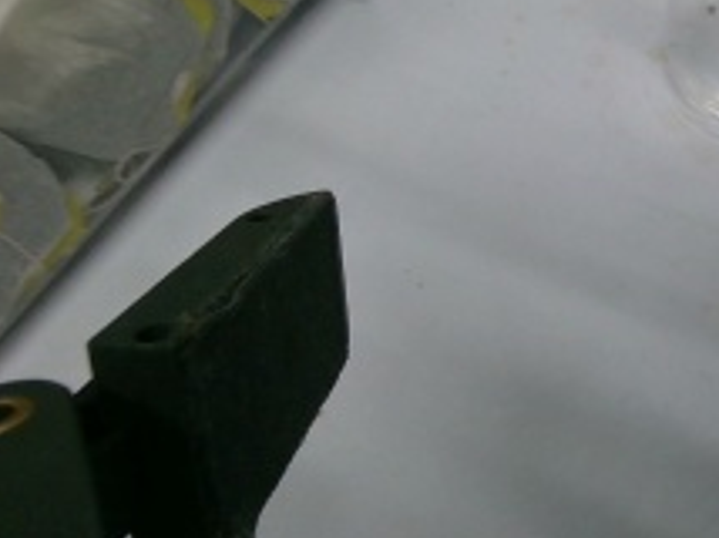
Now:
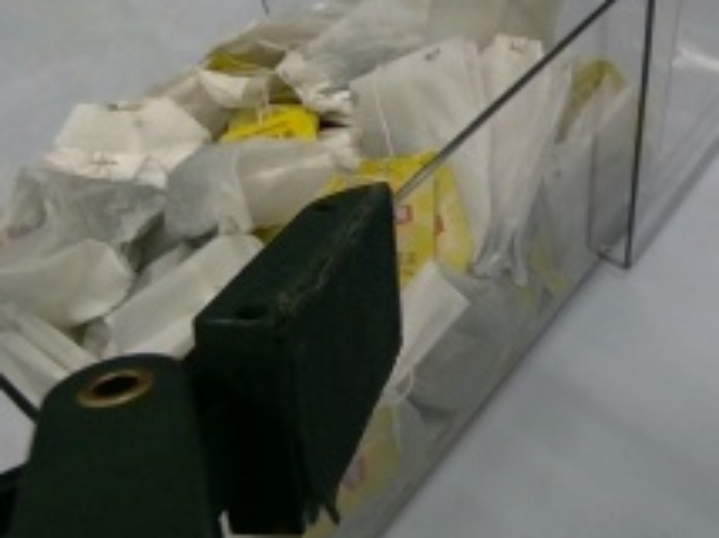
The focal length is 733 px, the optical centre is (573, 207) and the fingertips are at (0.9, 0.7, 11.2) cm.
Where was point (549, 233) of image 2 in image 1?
out of view
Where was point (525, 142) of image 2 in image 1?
out of view
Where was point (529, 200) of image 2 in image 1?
out of view
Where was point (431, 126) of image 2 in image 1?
out of view
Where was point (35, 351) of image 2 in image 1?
out of view
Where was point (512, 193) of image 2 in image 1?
out of view
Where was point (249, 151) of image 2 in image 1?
out of view
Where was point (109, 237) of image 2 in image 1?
out of view
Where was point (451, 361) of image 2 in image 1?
[72, 79]
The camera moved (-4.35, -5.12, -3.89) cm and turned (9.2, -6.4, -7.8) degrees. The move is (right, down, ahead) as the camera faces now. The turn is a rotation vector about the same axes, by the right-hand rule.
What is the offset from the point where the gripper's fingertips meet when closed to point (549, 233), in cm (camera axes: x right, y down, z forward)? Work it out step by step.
In image 1: out of view, so can't triangulate
Estimated depth ≈ 20.2 cm
Right of the camera = (x - centre x) × depth / focal length = (549 - 573) × 20.2 / 733 = -0.7 cm
Down from the camera = (y - centre y) × depth / focal length = (233 - 207) × 20.2 / 733 = 0.7 cm
Offset = (right, down, depth) - fingertips = (-0.7, 0.7, 20.2) - (0.9, 0.7, 11.2) = (-1.6, 0.0, 9.0) cm
If I closed now, would that point be between the fingertips? no
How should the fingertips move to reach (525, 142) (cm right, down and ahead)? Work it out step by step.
In image 1: out of view, so can't triangulate
Estimated depth ≈ 16.6 cm
Right of the camera = (x - centre x) × depth / focal length = (525 - 573) × 16.6 / 733 = -1.1 cm
Down from the camera = (y - centre y) × depth / focal length = (142 - 207) × 16.6 / 733 = -1.5 cm
Offset = (right, down, depth) - fingertips = (-1.1, -1.5, 16.6) - (0.9, 0.7, 11.2) = (-2.0, -2.2, 5.4) cm
If I closed now, would that point be between the fingertips? no
